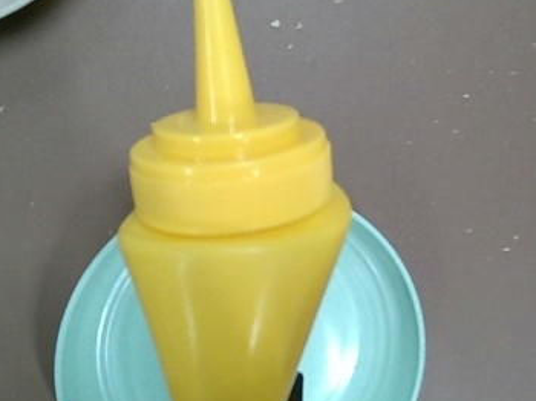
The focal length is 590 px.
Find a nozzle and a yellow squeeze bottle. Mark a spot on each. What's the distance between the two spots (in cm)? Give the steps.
Nozzle: at (227, 104), depth: about 10.8 cm
Yellow squeeze bottle: at (233, 236), depth: about 10.5 cm
Gap in the image plane: about 2.4 cm
Depth gap = 10.8 - 10.5 = 0.3 cm
Total distance = sqrt(gap in the image plane^2 + depth gap^2) = sqrt(2.4^2 + 0.3^2) = 2.4 cm
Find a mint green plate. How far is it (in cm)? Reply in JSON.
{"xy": [362, 361], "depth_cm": 35.4}
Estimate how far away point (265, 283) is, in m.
0.105
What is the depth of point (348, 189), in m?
0.349
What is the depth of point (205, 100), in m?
0.108
